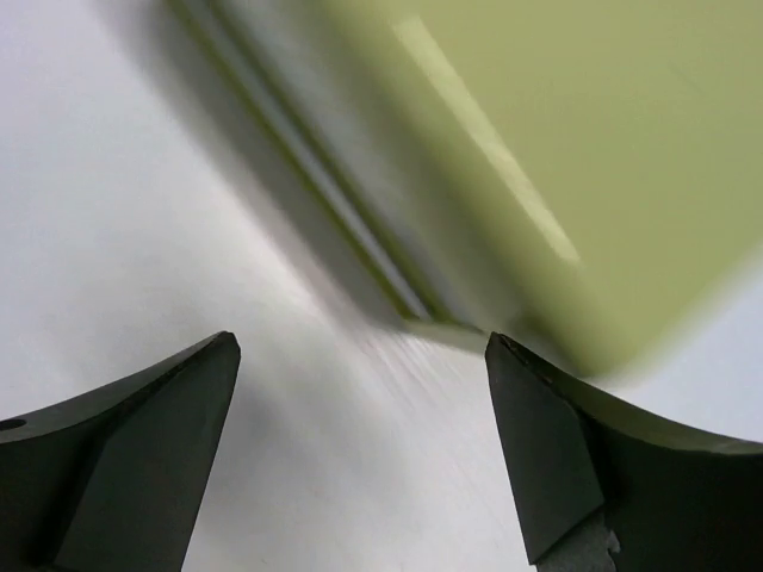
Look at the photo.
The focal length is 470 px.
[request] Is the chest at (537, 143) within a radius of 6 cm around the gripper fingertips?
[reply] No.
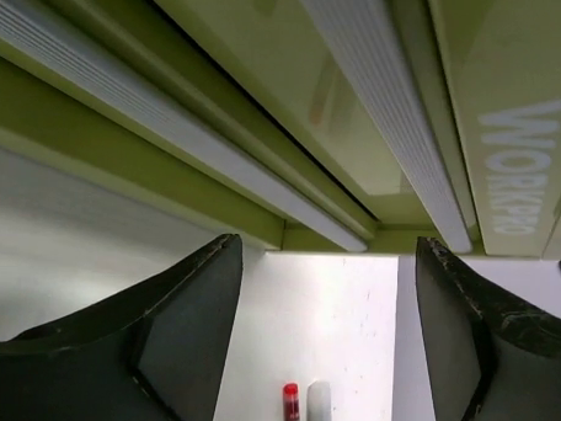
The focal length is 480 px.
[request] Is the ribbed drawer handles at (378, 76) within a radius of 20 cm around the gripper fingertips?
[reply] Yes.
